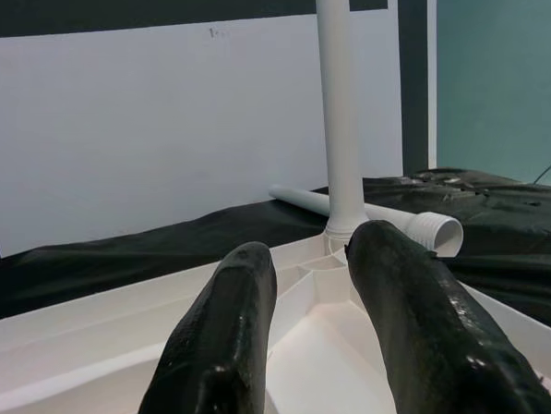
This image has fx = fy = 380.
From the lens, the spot at (296, 270) is about 36.1 cm away.
The spot at (461, 258) has a depth from the camera of 38.1 cm.
The segment joining the spot at (411, 147) and the spot at (235, 317) has a length of 88.5 cm.
Seen from the camera, the spot at (453, 285) lies at a depth of 6.7 cm.
The spot at (235, 317) and the spot at (411, 147) differ in depth, and the closer of them is the spot at (235, 317).
The spot at (329, 37) lies at roughly 36.1 cm from the camera.
From the viewpoint of this photo, the spot at (530, 286) is 32.8 cm away.
